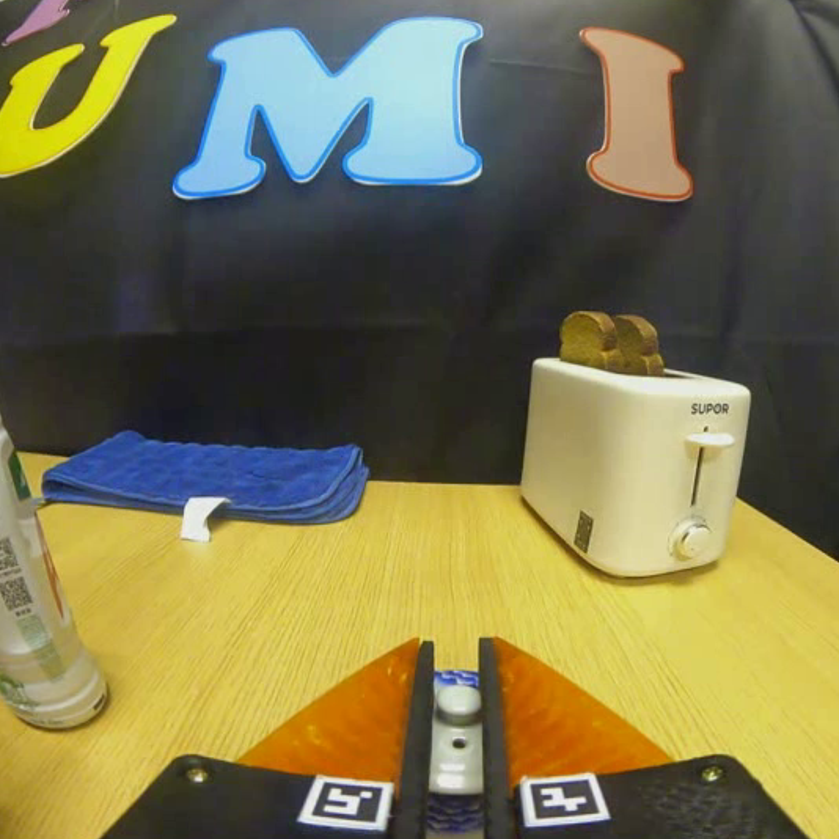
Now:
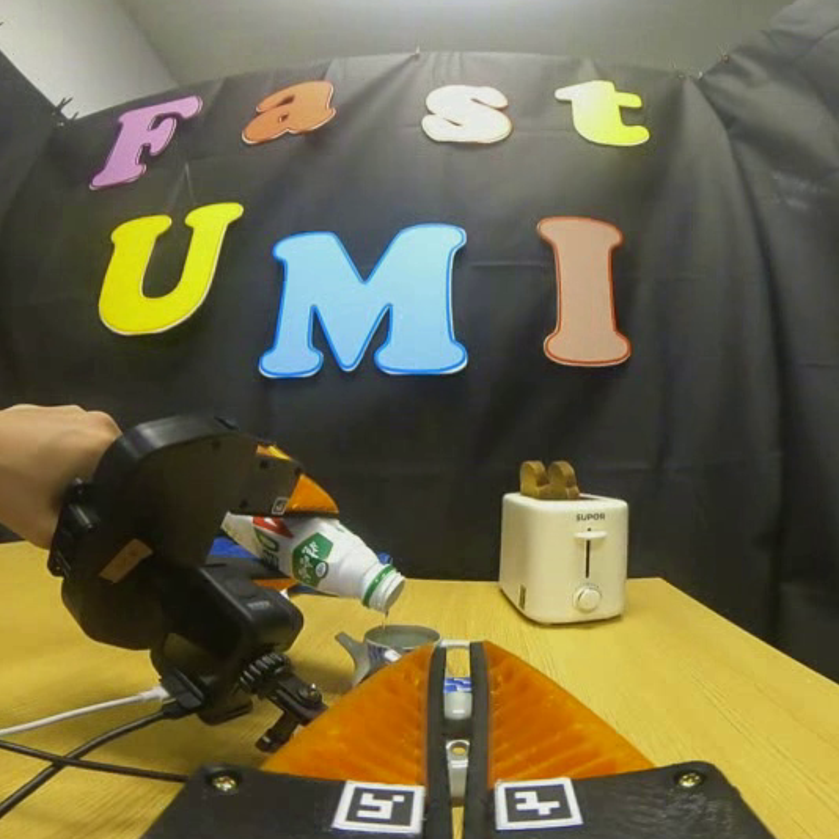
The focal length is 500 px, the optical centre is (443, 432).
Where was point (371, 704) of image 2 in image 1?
on the gripper
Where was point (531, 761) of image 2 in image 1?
on the gripper
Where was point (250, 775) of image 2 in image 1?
on the gripper
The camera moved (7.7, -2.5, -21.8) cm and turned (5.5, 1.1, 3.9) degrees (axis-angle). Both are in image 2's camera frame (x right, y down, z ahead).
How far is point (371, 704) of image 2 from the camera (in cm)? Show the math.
Match in image 1: it moves with the camera, so can't triangulate
Depth: about 10.2 cm
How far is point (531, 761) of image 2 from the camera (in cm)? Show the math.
Match in image 1: it moves with the camera, so can't triangulate
Depth: about 7.7 cm
